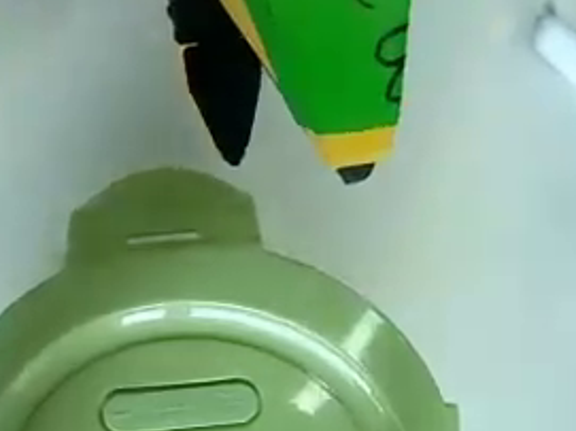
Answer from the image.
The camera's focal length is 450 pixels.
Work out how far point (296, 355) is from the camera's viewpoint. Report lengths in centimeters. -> 11.8cm.
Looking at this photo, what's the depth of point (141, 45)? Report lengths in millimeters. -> 222mm.
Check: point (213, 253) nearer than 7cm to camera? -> No.
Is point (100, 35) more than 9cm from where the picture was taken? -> Yes.
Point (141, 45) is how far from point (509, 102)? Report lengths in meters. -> 0.221m.
